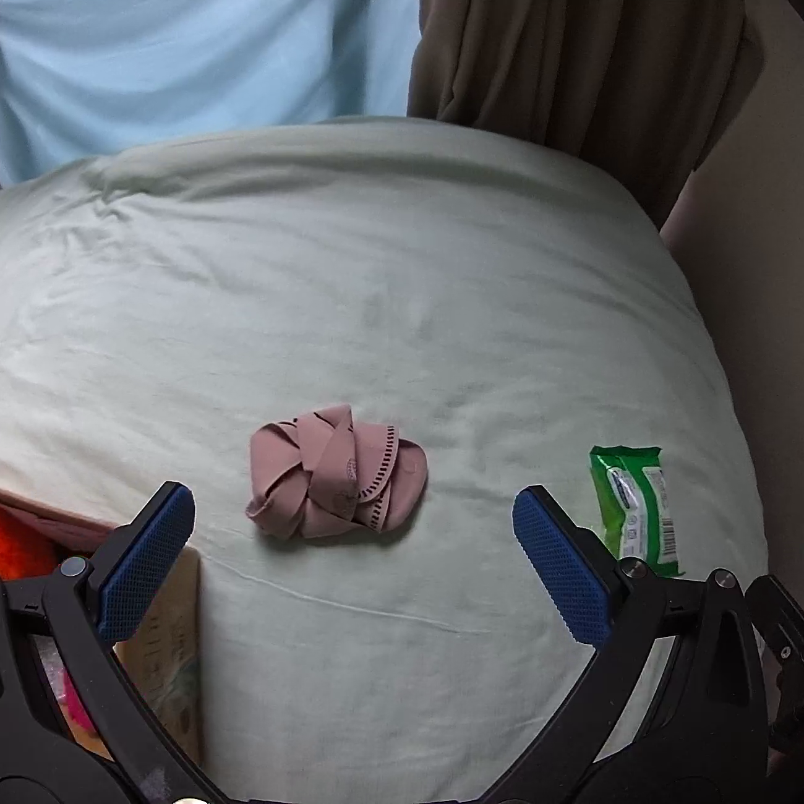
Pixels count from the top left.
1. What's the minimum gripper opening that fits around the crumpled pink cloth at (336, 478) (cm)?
7.6
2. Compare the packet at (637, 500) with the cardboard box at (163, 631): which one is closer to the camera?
cardboard box
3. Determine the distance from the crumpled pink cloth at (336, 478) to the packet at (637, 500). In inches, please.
7.7
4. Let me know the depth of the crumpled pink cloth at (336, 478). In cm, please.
19.6
